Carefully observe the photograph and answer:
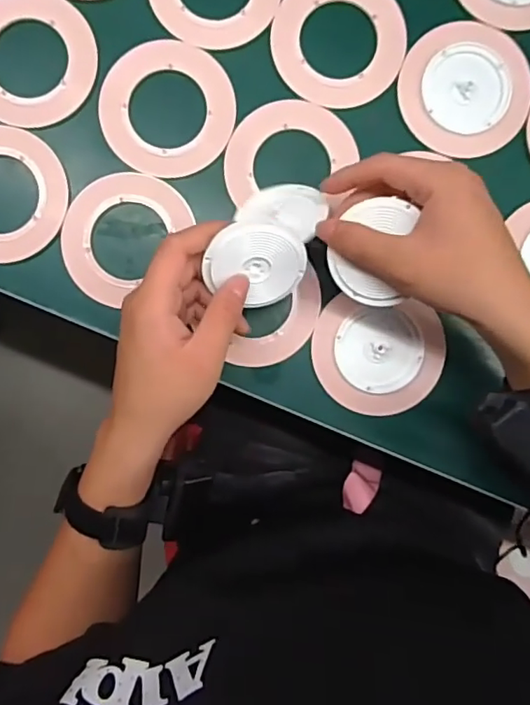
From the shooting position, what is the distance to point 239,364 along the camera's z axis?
42.8cm

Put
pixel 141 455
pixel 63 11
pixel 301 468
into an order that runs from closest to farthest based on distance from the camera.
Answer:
pixel 141 455, pixel 63 11, pixel 301 468

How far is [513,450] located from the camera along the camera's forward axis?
321mm

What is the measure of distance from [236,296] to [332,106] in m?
0.18

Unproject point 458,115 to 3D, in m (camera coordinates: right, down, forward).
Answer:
(0.148, -0.181, 0.425)

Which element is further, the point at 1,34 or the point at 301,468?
the point at 301,468

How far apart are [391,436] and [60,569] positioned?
0.26 metres

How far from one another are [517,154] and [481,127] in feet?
0.12

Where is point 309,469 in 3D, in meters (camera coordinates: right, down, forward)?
(0.046, 0.124, 0.591)

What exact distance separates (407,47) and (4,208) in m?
0.33

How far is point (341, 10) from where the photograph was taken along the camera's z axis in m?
0.42

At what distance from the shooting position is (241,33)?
0.42 meters

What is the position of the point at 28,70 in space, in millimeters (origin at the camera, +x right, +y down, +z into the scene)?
(-180, -215, 413)

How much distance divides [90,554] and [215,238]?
0.24m

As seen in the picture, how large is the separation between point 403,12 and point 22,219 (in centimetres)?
33.2

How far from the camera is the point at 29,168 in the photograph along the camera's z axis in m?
0.41

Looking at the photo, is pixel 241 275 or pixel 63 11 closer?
pixel 241 275

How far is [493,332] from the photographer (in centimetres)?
31.6

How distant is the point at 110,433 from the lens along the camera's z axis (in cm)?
35.4

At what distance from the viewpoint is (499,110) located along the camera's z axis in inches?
16.82

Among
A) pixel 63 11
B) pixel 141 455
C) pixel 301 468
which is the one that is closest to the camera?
pixel 141 455

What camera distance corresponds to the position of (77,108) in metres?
0.42

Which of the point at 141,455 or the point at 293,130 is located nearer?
the point at 141,455
